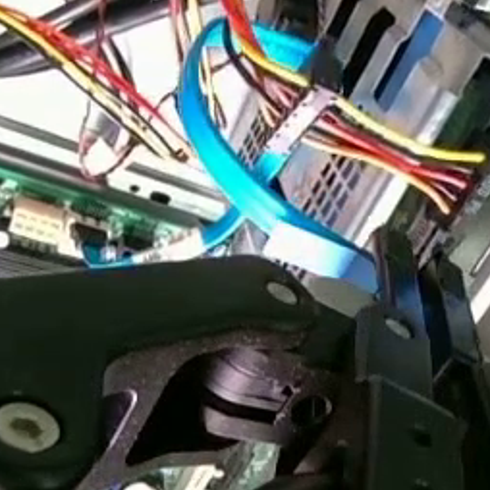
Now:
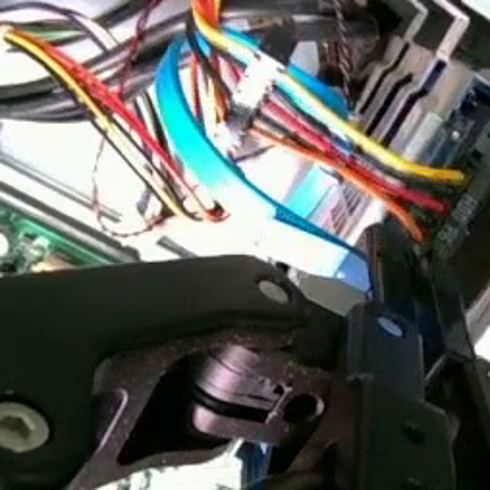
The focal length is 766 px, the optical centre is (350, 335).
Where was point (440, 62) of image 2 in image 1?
[430, 15]
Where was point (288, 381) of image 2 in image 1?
moved
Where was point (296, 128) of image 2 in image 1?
[339, 130]
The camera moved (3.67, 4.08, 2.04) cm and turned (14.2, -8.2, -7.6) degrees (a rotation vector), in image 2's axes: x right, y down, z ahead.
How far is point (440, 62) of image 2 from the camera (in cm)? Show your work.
Match in image 1: (430, 15)
Lens distortion: small
With the camera's turn undone = (430, 15) rotated by (-14.2, 8.2, 7.6) degrees = (563, 235)
Disparity in y = 235 - 62 = 173 px
Pixels from centre = 235 - 335 = -100 px
Depth = (focal length * move down - pixels from centre * move ahead) / disparity = (766 * 4.08 - (-100) * 2.04) / 173 = (3125.28 - (-204)) / 173 = 3329.28 / 173 = 19.2 cm
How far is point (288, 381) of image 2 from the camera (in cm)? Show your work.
Match in image 1: it moved, so can't triangulate
Depth by eye ≈ 11.3 cm
